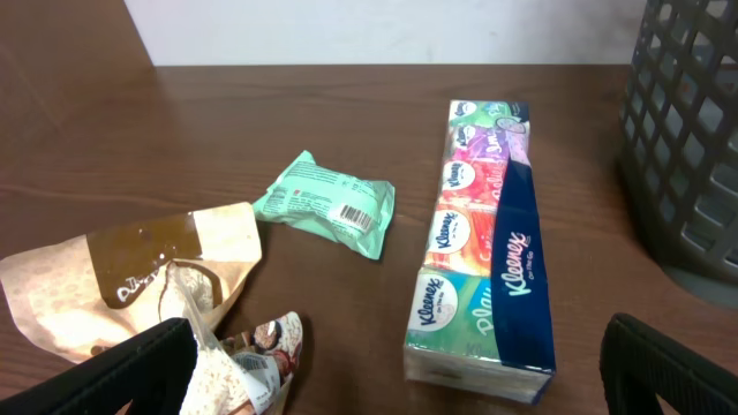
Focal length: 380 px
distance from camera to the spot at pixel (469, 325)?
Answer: ~19.3 cm
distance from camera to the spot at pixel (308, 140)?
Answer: ~44.9 cm
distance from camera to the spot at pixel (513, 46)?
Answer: ~55.0 cm
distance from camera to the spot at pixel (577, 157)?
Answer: ~38.0 cm
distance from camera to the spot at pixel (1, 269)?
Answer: ~21.6 cm
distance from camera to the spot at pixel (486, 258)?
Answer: ~22.1 cm
